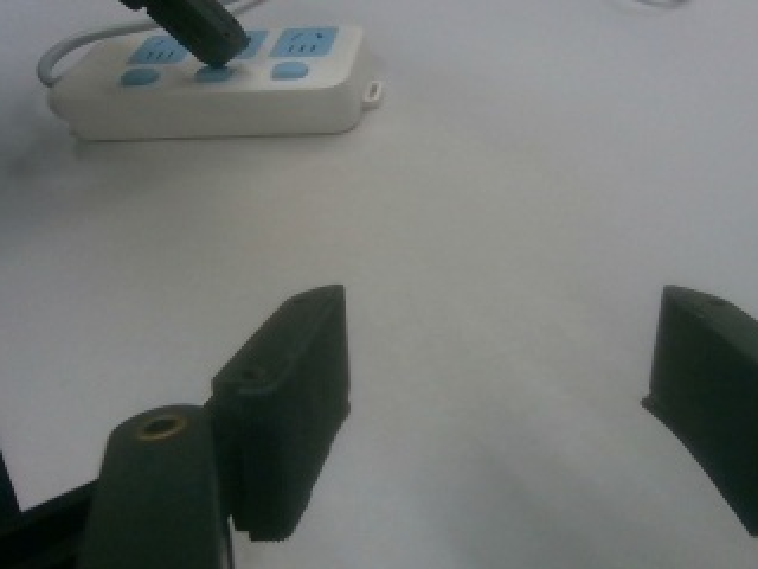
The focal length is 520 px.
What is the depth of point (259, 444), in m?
0.066
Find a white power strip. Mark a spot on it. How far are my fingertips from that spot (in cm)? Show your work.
Where the fingertips would meet: pixel (497, 314), depth ~ 11.2 cm
White power strip: pixel (299, 88), depth ~ 25.6 cm
Ahead = object depth - fingertip depth = 25.6 - 11.2 = 14.4 cm
Right of the fingertips ~ -8.7 cm
Down from the fingertips ~ -10.4 cm
Straight-line distance = sqrt(ahead**2 + right**2 + down**2) = sqrt(14.4**2 + (-8.7)**2 + (-10.4)**2) = 19.8 cm
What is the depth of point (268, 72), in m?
0.264
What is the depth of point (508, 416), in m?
0.172
